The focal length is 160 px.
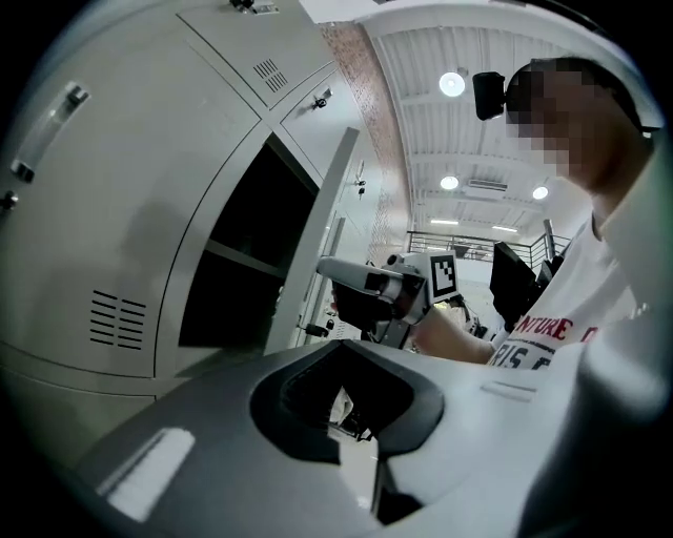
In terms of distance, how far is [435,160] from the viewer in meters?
3.907

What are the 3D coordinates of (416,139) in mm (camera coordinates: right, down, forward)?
(2279, -3667, 3522)

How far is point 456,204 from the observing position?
4924 mm

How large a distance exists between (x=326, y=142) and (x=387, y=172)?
257.5 centimetres

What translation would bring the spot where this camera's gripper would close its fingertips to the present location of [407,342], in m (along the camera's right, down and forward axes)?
(0.088, 0.049, 0.085)

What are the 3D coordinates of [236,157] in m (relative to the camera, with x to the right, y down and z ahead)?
(-0.149, -0.163, 0.183)

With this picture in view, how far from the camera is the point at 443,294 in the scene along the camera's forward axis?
175 millimetres

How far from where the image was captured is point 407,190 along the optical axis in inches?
179.58

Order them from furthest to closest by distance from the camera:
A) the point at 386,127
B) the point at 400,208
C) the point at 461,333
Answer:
the point at 400,208 > the point at 386,127 > the point at 461,333

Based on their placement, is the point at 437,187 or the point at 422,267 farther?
the point at 437,187

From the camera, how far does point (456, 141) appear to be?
9.691 feet

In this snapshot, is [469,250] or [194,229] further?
[469,250]

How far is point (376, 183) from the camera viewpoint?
0.736 m

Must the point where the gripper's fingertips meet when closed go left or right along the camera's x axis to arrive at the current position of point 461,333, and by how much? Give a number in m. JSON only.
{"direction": "right", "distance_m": 0.184}

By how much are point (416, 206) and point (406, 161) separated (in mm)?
2271

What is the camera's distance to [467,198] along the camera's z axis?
455.3 cm

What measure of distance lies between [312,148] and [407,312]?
1.271 ft

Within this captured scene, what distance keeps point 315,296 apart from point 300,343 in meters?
0.126

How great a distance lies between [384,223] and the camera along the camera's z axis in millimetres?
2512

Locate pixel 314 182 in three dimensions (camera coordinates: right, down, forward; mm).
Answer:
(-52, -200, 345)

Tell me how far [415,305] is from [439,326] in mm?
81

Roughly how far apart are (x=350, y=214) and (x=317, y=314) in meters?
0.343

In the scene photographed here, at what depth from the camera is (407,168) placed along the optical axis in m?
4.250

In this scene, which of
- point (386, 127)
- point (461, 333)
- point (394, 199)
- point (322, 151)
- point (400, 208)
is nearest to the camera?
point (461, 333)

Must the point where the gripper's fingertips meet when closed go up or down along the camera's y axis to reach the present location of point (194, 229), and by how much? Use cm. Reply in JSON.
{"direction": "up", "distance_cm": 10.1}

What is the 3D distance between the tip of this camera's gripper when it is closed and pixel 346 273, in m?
0.083

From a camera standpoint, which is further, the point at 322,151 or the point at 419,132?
the point at 419,132
